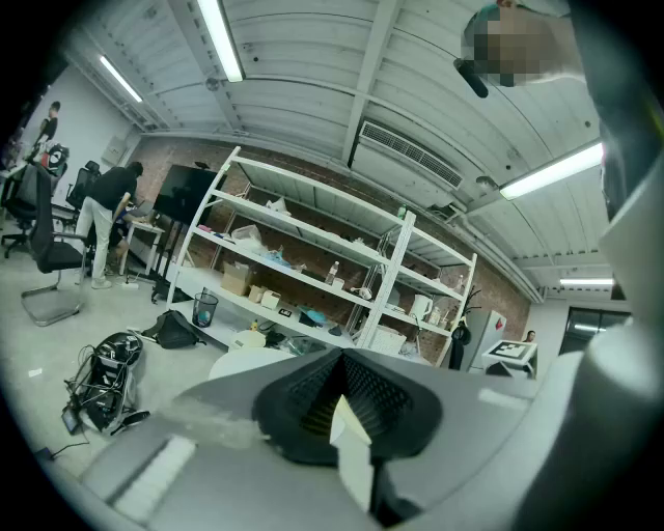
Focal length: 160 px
table in view: YES
